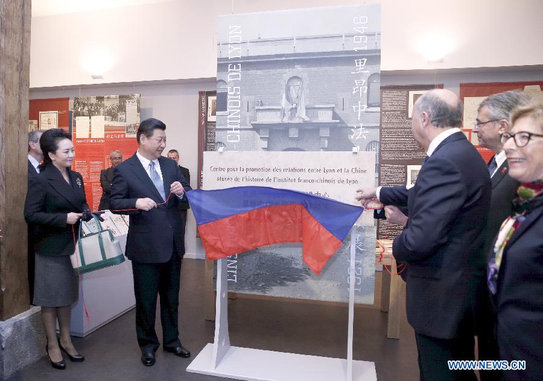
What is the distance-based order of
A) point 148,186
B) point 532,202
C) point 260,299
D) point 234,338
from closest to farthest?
1. point 532,202
2. point 148,186
3. point 234,338
4. point 260,299

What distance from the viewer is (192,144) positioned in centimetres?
616

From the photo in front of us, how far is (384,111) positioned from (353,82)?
9.30 feet

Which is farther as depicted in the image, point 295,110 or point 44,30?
point 44,30

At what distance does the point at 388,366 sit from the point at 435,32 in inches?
167

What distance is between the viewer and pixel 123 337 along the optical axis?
3.14 metres

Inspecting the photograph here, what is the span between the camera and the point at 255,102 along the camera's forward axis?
289cm

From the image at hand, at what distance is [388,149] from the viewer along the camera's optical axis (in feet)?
17.7

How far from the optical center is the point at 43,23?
655 centimetres

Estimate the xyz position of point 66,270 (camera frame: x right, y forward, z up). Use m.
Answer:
(-1.44, 2.62, -0.57)

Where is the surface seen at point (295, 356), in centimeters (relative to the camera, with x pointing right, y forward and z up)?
(19, 286, -128)

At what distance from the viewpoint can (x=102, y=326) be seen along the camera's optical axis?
11.0 feet

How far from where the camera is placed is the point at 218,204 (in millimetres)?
2625

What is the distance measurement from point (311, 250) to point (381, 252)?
1.37 metres

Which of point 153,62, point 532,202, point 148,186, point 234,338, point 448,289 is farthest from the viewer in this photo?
point 153,62

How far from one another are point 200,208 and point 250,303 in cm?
196

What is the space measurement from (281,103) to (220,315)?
1.66 meters

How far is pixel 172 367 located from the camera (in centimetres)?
266

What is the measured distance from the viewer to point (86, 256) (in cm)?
250

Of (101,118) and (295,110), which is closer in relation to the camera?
(295,110)

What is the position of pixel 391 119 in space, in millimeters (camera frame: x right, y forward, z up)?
(1720, 5320, 1013)

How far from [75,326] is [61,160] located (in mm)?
1490
